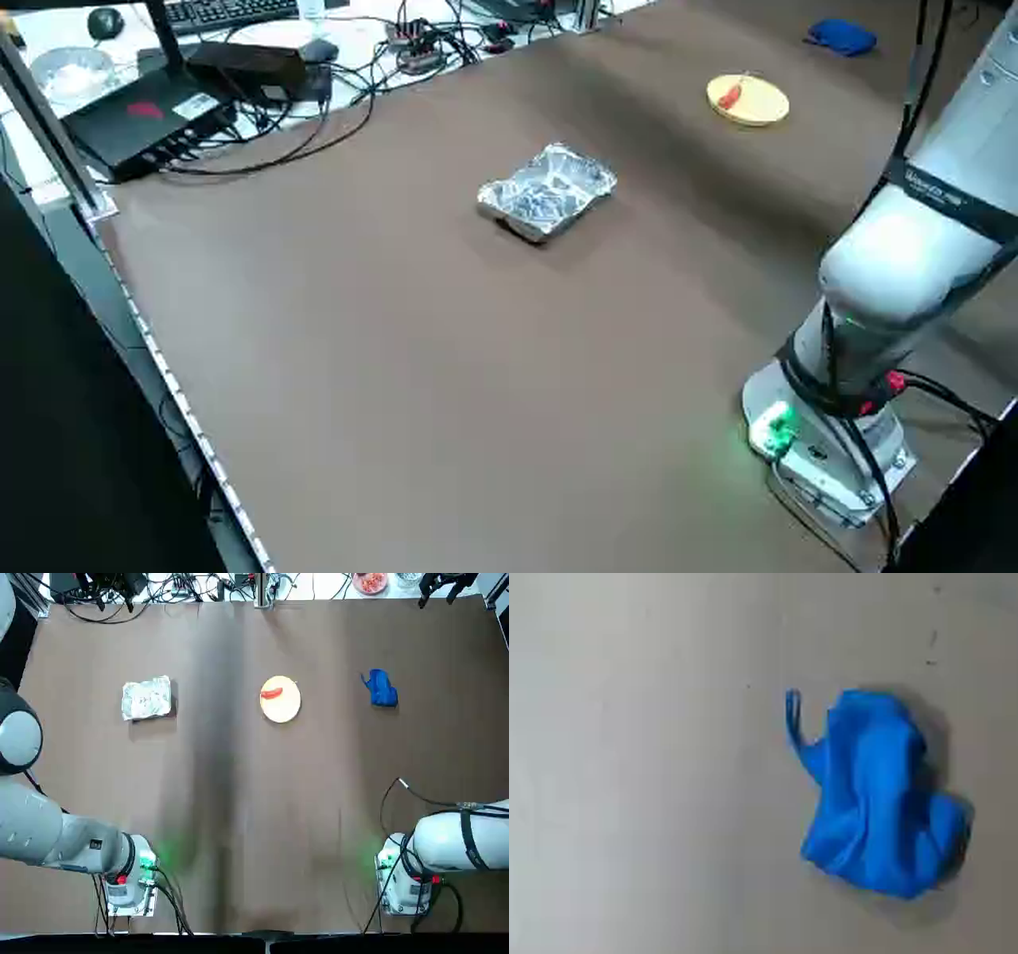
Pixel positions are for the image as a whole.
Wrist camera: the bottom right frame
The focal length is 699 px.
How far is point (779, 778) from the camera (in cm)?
55.7
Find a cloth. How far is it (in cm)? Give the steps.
Location: (875, 798)
Edge pixels: (869, 689), (893, 897)
Apparent span = √((893 - 869)² + (897 - 689)²) = 209 px
Real span ≈ 15.7 cm
Depth = focal length · real span / apparent span = 699 · 15.7 / 209 = 52.5 cm
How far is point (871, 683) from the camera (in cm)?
54.2
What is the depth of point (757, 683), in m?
0.545
